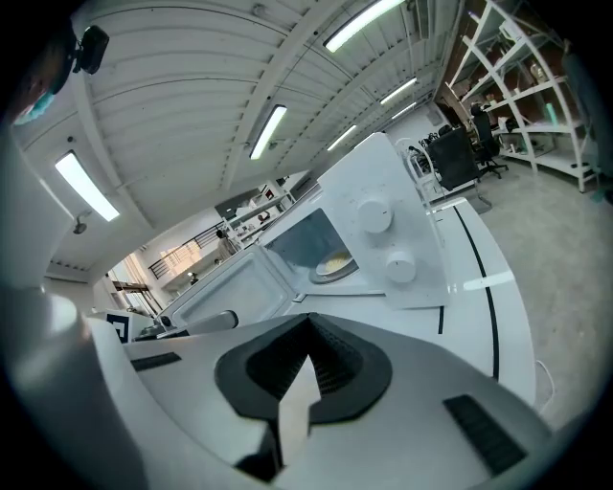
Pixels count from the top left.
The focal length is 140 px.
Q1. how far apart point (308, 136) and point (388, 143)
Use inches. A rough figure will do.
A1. 178

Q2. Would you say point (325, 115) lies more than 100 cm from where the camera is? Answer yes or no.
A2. Yes.

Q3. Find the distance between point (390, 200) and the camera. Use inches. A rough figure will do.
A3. 5

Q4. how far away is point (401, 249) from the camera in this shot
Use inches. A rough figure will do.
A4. 6

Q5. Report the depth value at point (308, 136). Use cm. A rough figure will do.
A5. 352

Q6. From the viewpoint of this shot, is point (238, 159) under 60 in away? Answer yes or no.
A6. No.

